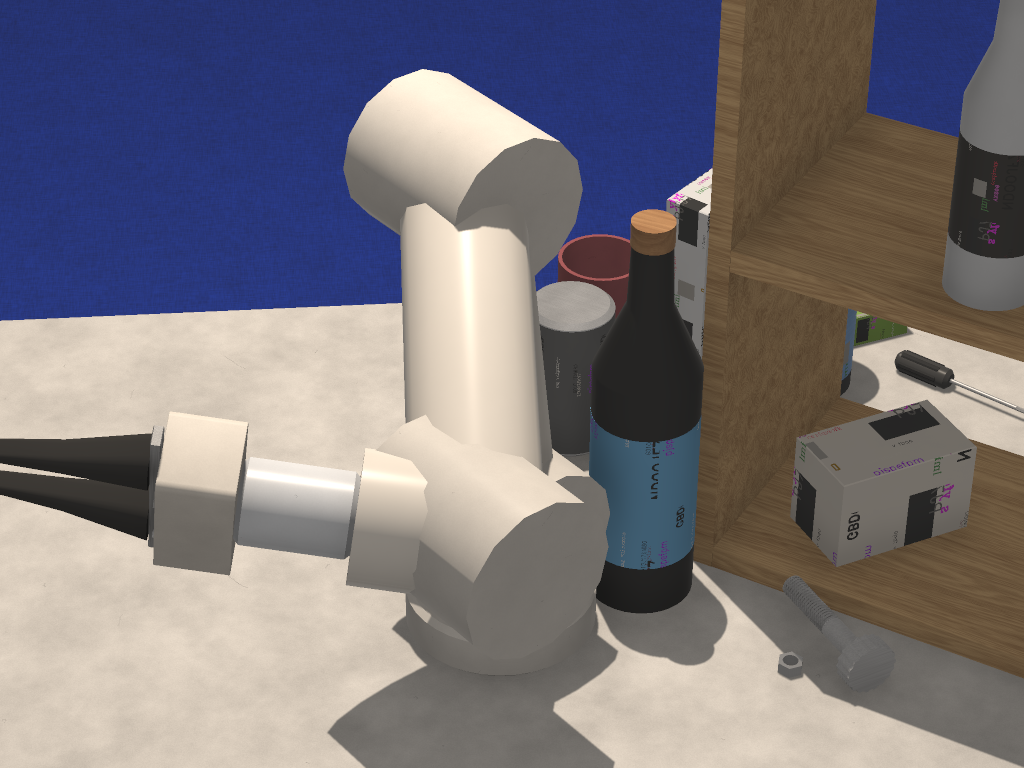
depth of the surface at (241,380)
Answer in a sentence.
Along the camera's viewing axis, the surface at (241,380) is 2.10 m out.
Camera-wise, the bottle at pixel (647,431) or the surface at (888,110), which is closer? Answer in a sentence.
Of the bottle at pixel (647,431) and the surface at (888,110), the one in front from the camera's view is the bottle at pixel (647,431).
closer one? the surface at (258,176) / the screwdriver at pixel (937,374)
Answer in a sentence.
Checking the surface at (258,176) against the screwdriver at pixel (937,374), the one with less depth is the screwdriver at pixel (937,374).
Give me the range from the camera to the box at pixel (882,482). Answer in a sentence.
From the viewpoint of this photo, the box at pixel (882,482) is 1.85 m away.
i need the depth for the nut at pixel (791,668)
Answer in a sentence.
The distance between the lens and the nut at pixel (791,668) is 1.80 m.
What is the distance between the camera and the surface at (858,12)? Answer in a sentence.
The distance from the camera to the surface at (858,12) is 1.83 m.
